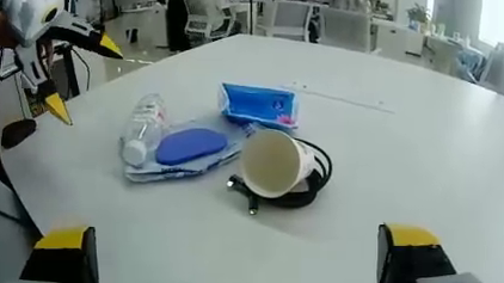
[request] Quick check: width of the paper cup near (275, 161)? (Unit: inches) No need to be exact.
[reply] 3in
[request] The paper cup near (275, 161) or the bottle near (145, 127): which one is nearer the camera?
[reply] the paper cup
